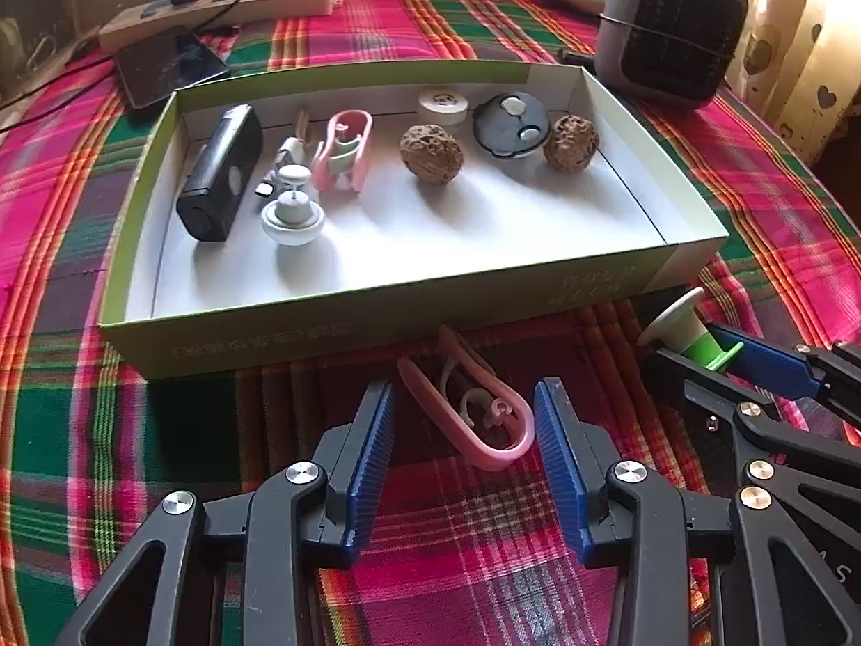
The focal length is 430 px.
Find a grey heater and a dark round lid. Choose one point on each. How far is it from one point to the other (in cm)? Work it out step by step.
Grey heater: pixel (674, 24), depth ≈ 25.0 cm
Dark round lid: pixel (510, 127), depth ≈ 21.5 cm
Gap in the image plane ≈ 17.2 cm
Depth gap = 25.0 − 21.5 = 3.5 cm
Total distance = √(gap in the image plane² + depth gap²) = √(17.2² + 3.5²) = 17.6 cm
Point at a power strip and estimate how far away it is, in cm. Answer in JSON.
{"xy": [214, 2], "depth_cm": 29.0}
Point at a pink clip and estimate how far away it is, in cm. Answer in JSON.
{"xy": [473, 415], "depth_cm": 13.1}
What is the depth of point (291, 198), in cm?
15.4
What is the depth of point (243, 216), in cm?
17.1
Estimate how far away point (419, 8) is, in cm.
37.2
